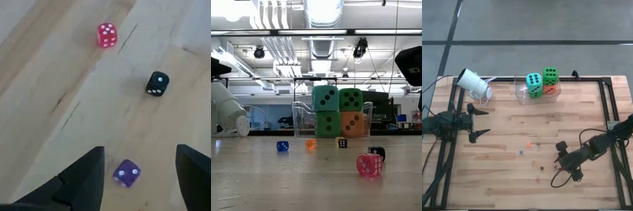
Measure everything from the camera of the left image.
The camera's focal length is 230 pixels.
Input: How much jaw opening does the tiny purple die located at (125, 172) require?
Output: About 1.3 cm.
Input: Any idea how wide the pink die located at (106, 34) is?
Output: About 1.5 cm.
